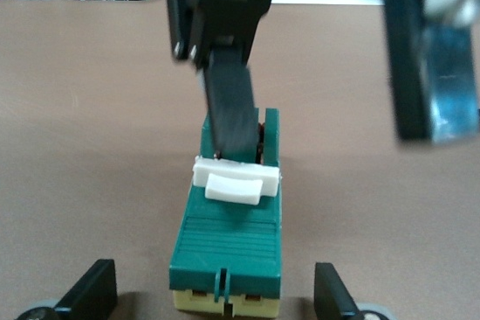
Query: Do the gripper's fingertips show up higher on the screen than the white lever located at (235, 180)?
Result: No
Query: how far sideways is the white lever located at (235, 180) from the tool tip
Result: Right by 0.4in
